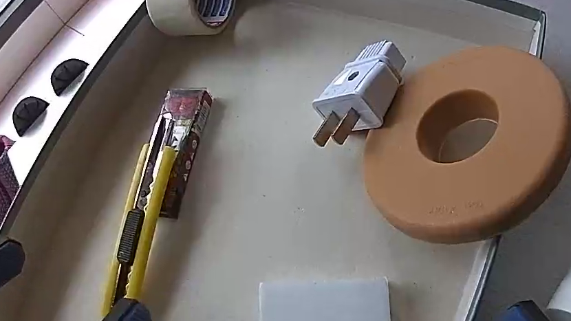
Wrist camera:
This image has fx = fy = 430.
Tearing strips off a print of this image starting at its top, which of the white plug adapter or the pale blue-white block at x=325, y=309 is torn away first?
the white plug adapter
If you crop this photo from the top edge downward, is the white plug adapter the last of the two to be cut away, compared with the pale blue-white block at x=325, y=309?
no
